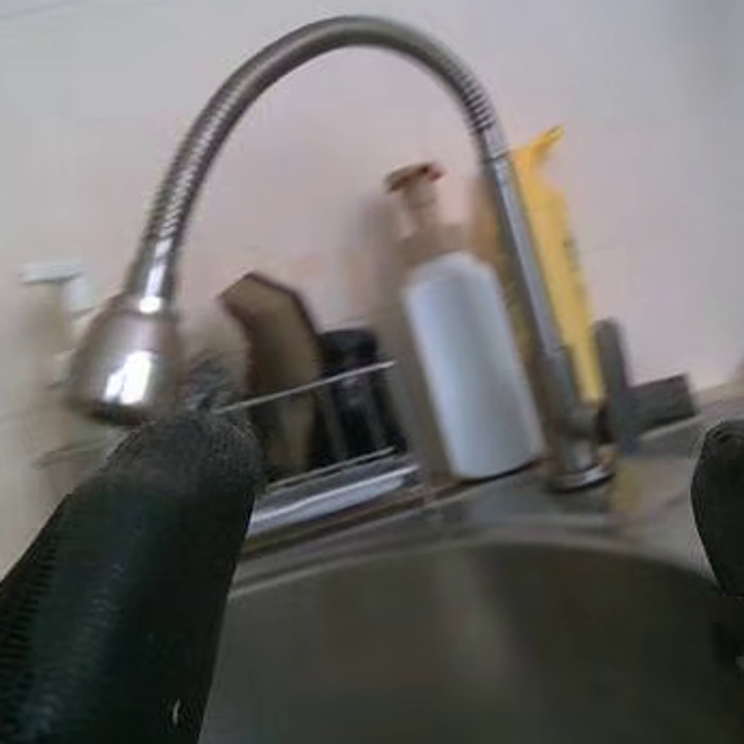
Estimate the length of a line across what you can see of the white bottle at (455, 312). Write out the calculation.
Physical size ≈ 19.1 cm
Edges: (414, 165), (501, 471)
Size in the image = √((501 − 414)² + (471 − 165)²) = 318 px
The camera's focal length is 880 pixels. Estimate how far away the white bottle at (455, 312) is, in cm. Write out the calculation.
Distance from the camera = focal length × physical size ÷ size in the image = 880 × 19.1 ÷ 318 = 52.9 cm
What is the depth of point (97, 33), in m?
0.54
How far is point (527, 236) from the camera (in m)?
0.47
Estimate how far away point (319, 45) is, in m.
0.41
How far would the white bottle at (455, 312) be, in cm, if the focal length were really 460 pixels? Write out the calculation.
Distance from the camera = focal length × physical size ÷ size in the image = 460 × 19.1 ÷ 318 = 27.6 cm
